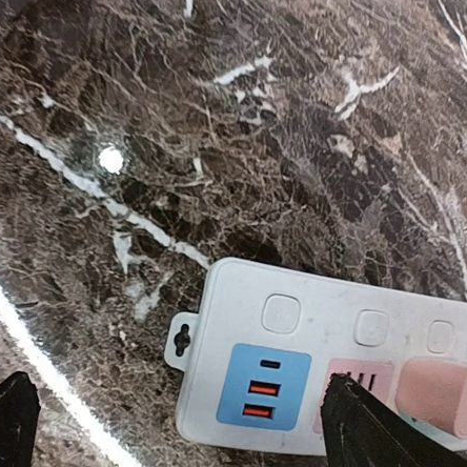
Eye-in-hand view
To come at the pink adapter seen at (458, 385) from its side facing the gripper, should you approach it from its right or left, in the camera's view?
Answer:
left
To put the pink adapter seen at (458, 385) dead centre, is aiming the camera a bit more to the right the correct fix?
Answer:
yes
